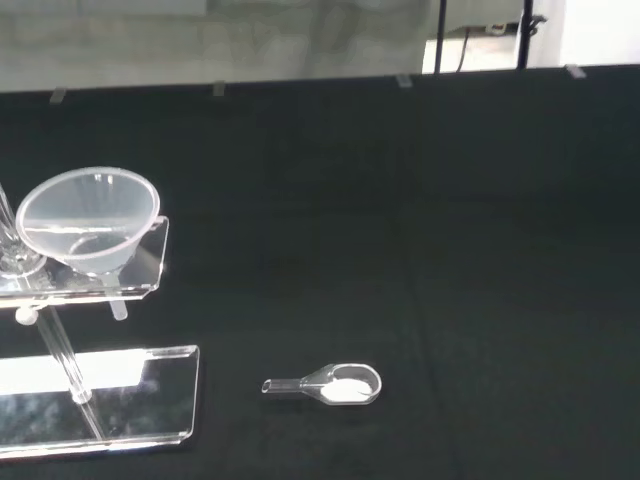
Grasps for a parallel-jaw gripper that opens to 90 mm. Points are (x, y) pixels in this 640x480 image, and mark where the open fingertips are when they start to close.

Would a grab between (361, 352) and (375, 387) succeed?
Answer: No

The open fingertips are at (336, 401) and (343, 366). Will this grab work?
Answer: Yes

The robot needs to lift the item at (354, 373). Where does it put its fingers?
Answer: [[341, 355], [341, 414]]

